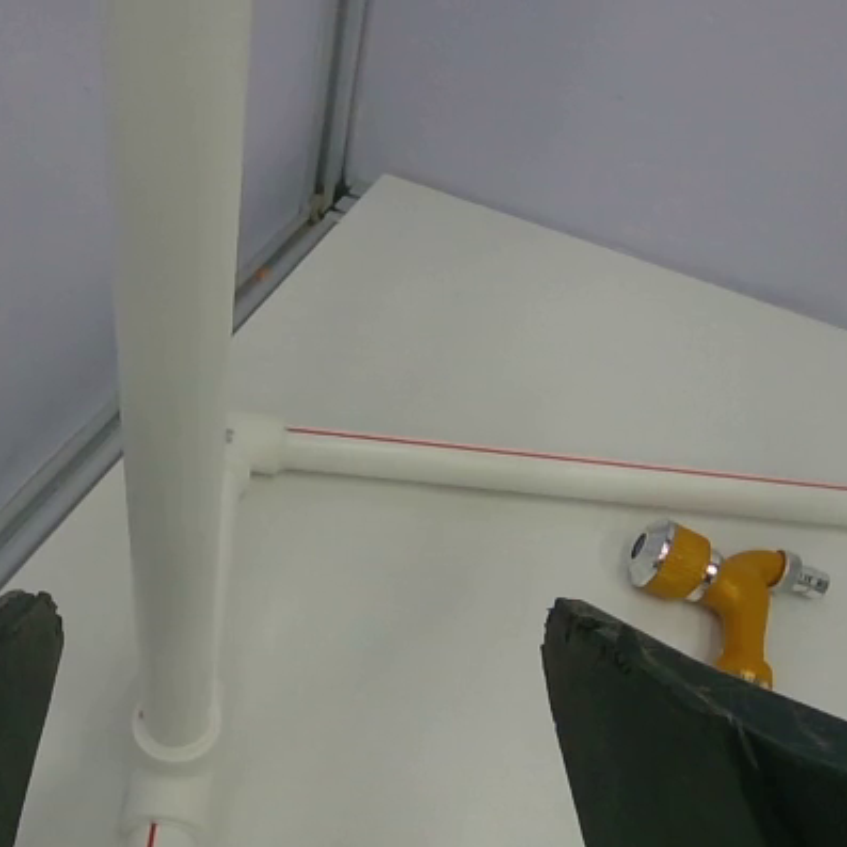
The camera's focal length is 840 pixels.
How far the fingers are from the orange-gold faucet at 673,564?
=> 12.9in
